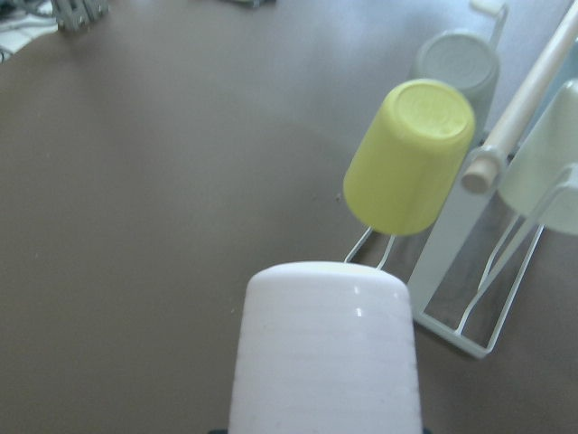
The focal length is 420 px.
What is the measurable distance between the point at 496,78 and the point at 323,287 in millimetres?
236

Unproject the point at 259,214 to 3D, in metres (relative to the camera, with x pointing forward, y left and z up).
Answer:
(0.407, 0.029, 0.005)

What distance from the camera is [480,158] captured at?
0.218m

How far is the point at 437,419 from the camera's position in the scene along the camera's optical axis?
11.86 inches

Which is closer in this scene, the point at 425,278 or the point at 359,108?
the point at 425,278

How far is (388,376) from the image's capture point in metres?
0.108

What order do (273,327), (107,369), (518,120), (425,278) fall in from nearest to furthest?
1. (273,327)
2. (518,120)
3. (425,278)
4. (107,369)

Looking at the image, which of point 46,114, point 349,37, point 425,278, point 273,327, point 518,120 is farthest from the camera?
point 349,37

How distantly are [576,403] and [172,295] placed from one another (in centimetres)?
32.3

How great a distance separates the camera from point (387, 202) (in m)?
0.275

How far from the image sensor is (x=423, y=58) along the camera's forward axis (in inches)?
11.31

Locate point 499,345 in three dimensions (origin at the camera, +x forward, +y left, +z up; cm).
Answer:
(33.1, -16.6, -10.0)

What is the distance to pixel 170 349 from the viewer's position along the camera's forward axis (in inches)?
13.07

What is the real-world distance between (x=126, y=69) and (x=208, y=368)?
1.315 ft

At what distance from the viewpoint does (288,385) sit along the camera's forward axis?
0.105 metres

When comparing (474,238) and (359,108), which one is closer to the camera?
(474,238)

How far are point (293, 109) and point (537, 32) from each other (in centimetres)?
37.9

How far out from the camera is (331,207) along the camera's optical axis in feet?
1.350

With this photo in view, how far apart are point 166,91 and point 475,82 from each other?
1.202 feet

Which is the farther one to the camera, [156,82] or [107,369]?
[156,82]

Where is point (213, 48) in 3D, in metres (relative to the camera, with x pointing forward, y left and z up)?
(0.561, 0.101, 0.228)

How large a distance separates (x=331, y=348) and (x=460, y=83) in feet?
0.761

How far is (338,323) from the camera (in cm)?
11.0
